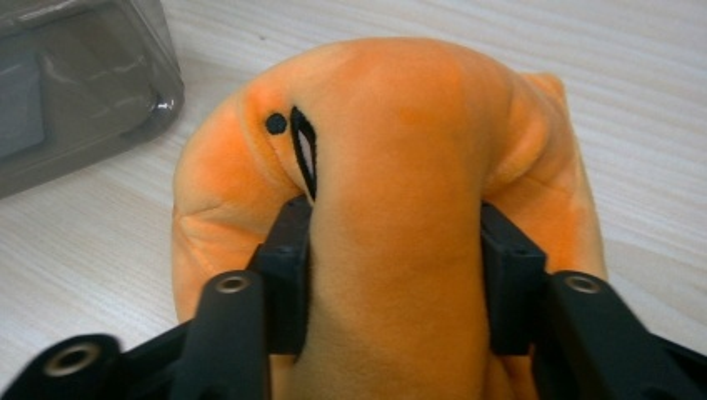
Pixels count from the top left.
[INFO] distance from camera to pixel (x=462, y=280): 3.1 inches
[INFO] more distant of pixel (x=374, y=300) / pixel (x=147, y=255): pixel (x=147, y=255)
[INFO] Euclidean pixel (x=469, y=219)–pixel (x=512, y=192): 1.7 inches
